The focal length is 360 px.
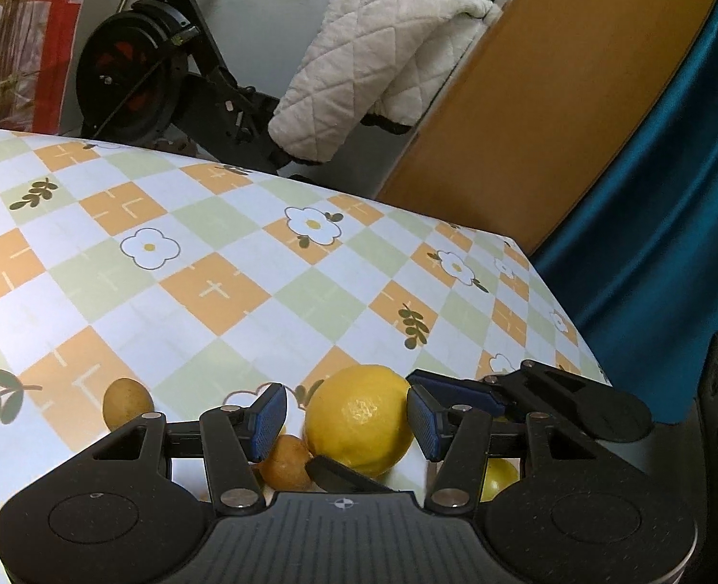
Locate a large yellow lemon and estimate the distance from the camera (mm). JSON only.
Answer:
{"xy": [358, 418], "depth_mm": 141}

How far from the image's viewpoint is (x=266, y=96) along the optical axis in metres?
0.79

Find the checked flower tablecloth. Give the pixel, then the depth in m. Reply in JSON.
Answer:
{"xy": [171, 290], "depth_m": 0.204}

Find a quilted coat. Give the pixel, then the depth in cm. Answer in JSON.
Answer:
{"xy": [368, 65], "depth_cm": 58.3}

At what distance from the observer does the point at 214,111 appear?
84.8 cm

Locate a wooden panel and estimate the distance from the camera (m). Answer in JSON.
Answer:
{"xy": [545, 103], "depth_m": 0.476}

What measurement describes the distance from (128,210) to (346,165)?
2.827ft

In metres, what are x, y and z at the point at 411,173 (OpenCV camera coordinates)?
(0.093, -0.208, 0.602)

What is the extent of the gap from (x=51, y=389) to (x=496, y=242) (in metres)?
0.60

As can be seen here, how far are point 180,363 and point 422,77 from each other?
709 millimetres

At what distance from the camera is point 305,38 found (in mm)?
943

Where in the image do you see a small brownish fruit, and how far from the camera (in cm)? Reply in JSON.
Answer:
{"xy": [128, 401], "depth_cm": 12.7}

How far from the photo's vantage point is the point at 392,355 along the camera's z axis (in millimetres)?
264

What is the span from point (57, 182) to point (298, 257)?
0.22m

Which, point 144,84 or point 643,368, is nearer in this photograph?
point 643,368

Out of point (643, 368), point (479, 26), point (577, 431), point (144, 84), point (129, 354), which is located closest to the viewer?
point (577, 431)

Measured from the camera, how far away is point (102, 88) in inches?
30.31

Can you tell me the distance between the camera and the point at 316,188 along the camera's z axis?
1.274ft

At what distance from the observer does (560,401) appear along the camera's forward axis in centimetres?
15.2

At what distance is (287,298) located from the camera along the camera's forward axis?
0.25 metres

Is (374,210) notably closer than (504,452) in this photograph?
No

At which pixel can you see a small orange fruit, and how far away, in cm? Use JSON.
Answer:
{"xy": [284, 466], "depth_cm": 14.6}

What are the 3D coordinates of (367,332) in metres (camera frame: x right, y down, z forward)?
(0.007, 0.030, 0.267)
